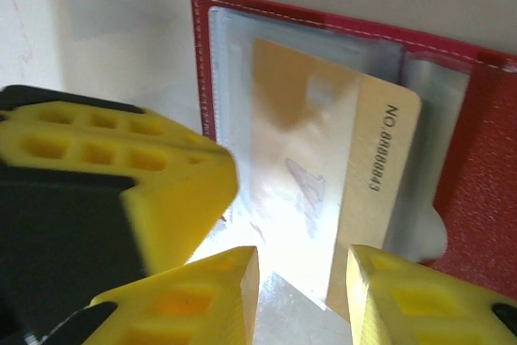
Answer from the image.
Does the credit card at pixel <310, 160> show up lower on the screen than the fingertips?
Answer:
No.
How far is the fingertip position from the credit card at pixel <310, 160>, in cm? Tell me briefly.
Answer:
Measured from the fingertips, the credit card at pixel <310, 160> is 3.5cm away.
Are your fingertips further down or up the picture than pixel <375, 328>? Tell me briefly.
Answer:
In the picture, the fingertips appear further up.
